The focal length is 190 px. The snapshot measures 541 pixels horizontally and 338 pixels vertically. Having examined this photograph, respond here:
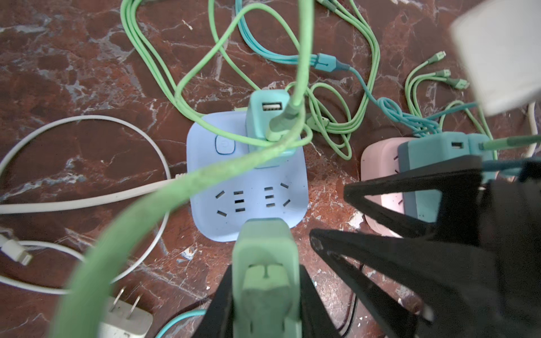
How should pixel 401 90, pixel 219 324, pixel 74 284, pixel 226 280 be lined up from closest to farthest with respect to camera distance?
1. pixel 219 324
2. pixel 226 280
3. pixel 74 284
4. pixel 401 90

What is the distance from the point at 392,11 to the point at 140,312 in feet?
1.394

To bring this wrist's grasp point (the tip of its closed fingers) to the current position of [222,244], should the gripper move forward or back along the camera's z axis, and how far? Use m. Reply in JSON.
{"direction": "forward", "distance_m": 0.079}

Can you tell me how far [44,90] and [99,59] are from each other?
0.154 feet

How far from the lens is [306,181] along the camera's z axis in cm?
16.9

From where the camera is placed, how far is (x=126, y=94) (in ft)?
0.548

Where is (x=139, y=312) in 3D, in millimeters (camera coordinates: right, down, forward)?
(-102, 106, 148)

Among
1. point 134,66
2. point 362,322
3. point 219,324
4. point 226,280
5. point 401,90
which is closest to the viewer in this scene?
point 219,324

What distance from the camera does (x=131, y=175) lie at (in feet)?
0.529

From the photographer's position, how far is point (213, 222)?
14.5 cm

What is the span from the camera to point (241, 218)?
0.150 meters

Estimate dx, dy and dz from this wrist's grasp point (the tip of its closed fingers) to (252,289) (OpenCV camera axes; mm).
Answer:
(-5, -12, -28)

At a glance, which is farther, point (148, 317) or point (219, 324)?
point (148, 317)

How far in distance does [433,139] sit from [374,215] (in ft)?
0.268

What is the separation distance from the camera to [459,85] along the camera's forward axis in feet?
0.880

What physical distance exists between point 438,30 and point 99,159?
44.9 centimetres

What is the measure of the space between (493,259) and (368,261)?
0.041 meters

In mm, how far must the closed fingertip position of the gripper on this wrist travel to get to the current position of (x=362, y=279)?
57

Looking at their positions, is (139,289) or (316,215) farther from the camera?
(316,215)

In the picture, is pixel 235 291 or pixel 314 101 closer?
pixel 235 291

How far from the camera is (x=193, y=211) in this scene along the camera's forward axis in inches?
5.61

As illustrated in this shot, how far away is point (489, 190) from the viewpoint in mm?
90

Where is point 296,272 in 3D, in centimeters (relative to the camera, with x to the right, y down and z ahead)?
(1.1, 3.7, 7.3)

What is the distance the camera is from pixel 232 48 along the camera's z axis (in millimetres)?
196

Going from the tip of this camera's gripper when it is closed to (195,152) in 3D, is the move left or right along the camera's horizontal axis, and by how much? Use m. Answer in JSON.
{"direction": "left", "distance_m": 0.056}

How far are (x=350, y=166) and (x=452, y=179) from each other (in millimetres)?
108

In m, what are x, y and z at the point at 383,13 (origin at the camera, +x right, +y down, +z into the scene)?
(0.154, -0.196, 0.256)
